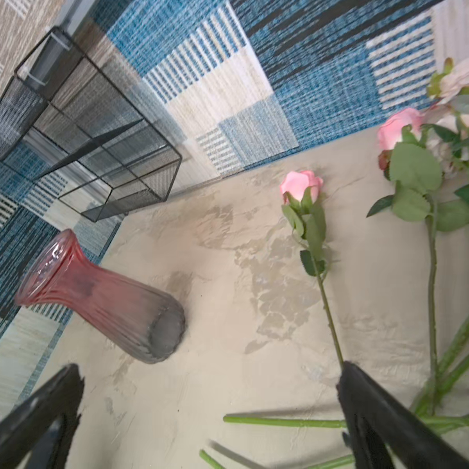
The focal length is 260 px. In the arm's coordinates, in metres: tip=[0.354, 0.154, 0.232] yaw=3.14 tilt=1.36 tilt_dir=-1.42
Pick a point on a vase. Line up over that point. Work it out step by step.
Vase: pixel (135, 313)
Where the gripper would land: below the picture
Offset right in the picture ≈ -0.217 m
Offset up in the picture ≈ 0.170 m
Picture right, in the arm's axes = (cos(yaw), sin(yaw)) = (cos(3.14), sin(3.14)) = (-1.000, 0.002)
Picture up, in the arm's axes = (-sin(yaw), cos(yaw)) = (-0.002, -1.000)
Move = offset right × picture right + offset up × picture up = -0.217 × (-1.000, 0.002) + 0.170 × (-0.002, -1.000) = (0.217, -0.170) m
New position = tip + move = (0.354, 0.154) + (0.217, -0.170) = (0.571, -0.016) m
Distance to move = √(0.217² + (-0.170)²) = 0.276 m
Already lined up (within 0.02 m)? 0.276 ≥ 0.02, so no
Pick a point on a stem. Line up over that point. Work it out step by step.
Stem: pixel (429, 219)
Where the gripper would land: below the picture
Offset right in the picture ≈ 0.142 m
Offset up in the picture ≈ 0.170 m
Picture right, in the arm's axes = (cos(yaw), sin(yaw)) = (cos(3.14), sin(3.14)) = (-1.000, 0.002)
Picture up, in the arm's axes = (-sin(yaw), cos(yaw)) = (-0.002, -1.000)
Move = offset right × picture right + offset up × picture up = 0.142 × (-1.000, 0.002) + 0.170 × (-0.002, -1.000) = (-0.142, -0.170) m
New position = tip + move = (0.354, 0.154) + (-0.142, -0.170) = (0.212, -0.016) m
Distance to move = √((-0.142)² + (-0.170)²) = 0.222 m
Already lined up (within 0.02 m)? 0.222 ≥ 0.02, so no
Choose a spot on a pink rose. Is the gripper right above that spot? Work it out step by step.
Pink rose: pixel (301, 179)
Where the gripper would land: below the picture
Offset right in the picture ≈ 0.051 m
Offset up in the picture ≈ 0.294 m
Picture right, in the arm's axes = (cos(yaw), sin(yaw)) = (cos(3.14), sin(3.14)) = (-1.000, 0.002)
Picture up, in the arm's axes = (-sin(yaw), cos(yaw)) = (-0.002, -1.000)
Move = offset right × picture right + offset up × picture up = 0.051 × (-1.000, 0.002) + 0.294 × (-0.002, -1.000) = (-0.052, -0.294) m
New position = tip + move = (0.354, 0.154) + (-0.052, -0.294) = (0.302, -0.140) m
Distance to move = √((-0.052)² + (-0.294)²) = 0.299 m
Lined up (within 0.02 m)? 0.299 ≥ 0.02, so no
